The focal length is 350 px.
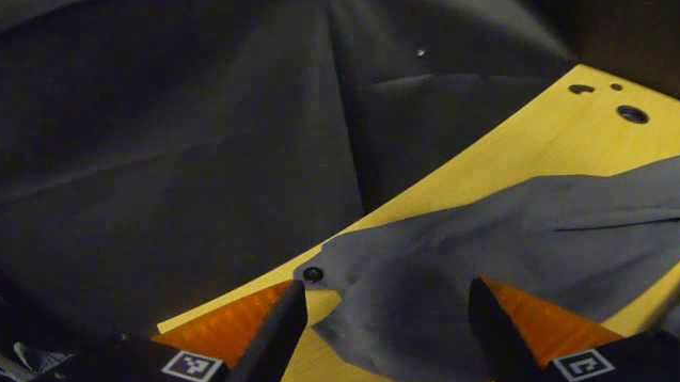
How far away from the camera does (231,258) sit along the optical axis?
64.1 centimetres

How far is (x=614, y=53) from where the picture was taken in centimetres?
39.4

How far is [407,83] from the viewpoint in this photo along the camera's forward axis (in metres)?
0.594

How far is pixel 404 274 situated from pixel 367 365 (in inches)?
3.24

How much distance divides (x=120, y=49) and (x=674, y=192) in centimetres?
72.7

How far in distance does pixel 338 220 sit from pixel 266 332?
0.622 metres

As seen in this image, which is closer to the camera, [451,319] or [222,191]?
[451,319]

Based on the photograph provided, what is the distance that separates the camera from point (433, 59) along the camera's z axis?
559 mm

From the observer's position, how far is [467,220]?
0.273 meters

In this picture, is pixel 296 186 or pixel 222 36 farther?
pixel 296 186

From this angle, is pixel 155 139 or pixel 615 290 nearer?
pixel 615 290

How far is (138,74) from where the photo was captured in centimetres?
40.9

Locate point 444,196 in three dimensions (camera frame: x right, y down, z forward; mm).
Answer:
(94, 8, 301)

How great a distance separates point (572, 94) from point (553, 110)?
0.078 metres

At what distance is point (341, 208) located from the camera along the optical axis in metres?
0.720

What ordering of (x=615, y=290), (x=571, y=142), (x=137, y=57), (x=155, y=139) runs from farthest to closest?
(x=155, y=139)
(x=137, y=57)
(x=571, y=142)
(x=615, y=290)

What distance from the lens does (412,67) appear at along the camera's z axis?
22.60 inches

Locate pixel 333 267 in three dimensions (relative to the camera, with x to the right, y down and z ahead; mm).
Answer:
(-6, 69, 265)

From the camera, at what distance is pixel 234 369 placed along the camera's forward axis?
0.290 ft

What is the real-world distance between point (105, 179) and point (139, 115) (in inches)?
5.29

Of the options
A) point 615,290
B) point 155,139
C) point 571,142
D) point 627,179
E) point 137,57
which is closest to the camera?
point 615,290

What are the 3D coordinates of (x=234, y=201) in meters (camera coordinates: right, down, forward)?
(-0.188, 0.025, 0.590)

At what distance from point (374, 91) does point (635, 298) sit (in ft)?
1.810
